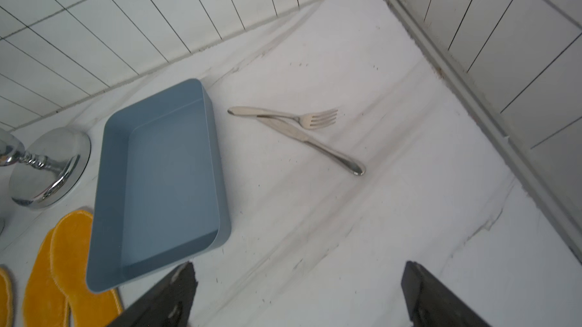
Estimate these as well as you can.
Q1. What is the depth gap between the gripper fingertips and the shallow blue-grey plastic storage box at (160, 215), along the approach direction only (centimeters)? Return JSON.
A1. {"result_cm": 18.8}

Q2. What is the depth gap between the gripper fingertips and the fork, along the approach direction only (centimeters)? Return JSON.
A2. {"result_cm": 25.9}

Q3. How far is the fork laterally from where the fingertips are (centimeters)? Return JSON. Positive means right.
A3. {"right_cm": 1.5}

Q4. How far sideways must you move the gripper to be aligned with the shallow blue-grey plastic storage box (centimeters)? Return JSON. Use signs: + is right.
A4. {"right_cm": -21.2}

